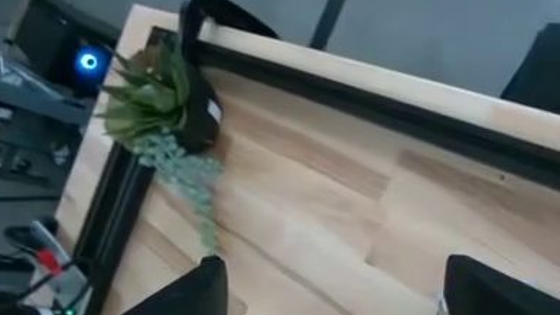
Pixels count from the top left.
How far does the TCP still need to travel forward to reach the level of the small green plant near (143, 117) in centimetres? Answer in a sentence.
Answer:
The remaining forward travel before the fingers are even with the small green plant near (143, 117) is 32.2 centimeters.
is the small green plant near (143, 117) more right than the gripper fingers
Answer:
No
